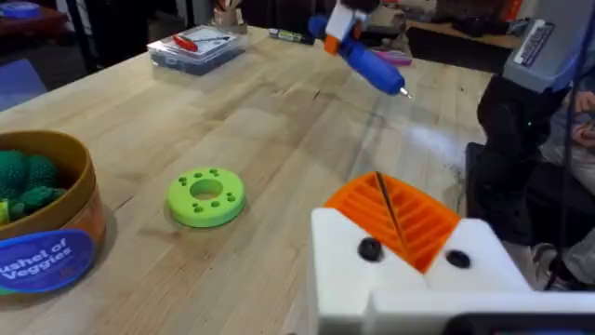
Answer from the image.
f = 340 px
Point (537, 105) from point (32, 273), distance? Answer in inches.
18.9 inches.

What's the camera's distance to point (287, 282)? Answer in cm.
32.7 centimeters.

